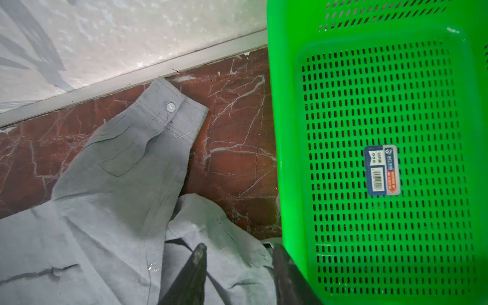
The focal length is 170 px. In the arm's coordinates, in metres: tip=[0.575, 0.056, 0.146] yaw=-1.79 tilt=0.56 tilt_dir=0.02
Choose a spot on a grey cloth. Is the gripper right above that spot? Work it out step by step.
Grey cloth: pixel (104, 245)
Spot straight below the gripper: (250, 202)
Error right in the image: about -0.135 m
Error up in the image: about -0.026 m
Image right, in the arm's axes = (cos(yaw), sin(yaw)) = (cos(-1.79), sin(-1.79)) = (-0.217, -0.976)
Image up, in the arm's axes = (-sin(yaw), cos(yaw)) = (0.976, -0.217)
Move = error right * image right + error up * image up = -0.135 * (-0.217, -0.976) + (-0.026) * (0.976, -0.217) = (0.004, 0.137) m
Target = tip + move = (0.575, 0.056) + (0.004, 0.137) = (0.579, 0.193) m
Length of the move = sqrt(0.004^2 + 0.137^2) = 0.137 m
Lined up (within 0.02 m)? 0.137 >= 0.02, so no
